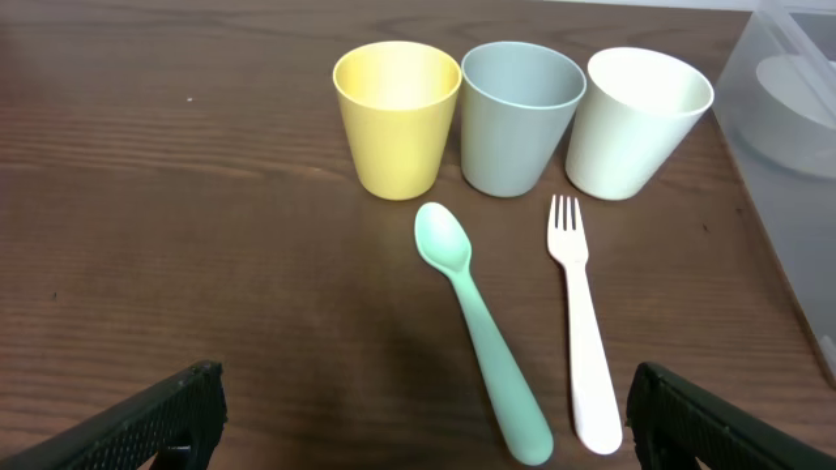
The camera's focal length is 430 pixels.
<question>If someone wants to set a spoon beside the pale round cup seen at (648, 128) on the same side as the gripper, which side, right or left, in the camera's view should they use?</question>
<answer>left</answer>
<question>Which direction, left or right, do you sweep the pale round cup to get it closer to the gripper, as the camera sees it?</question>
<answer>left</answer>
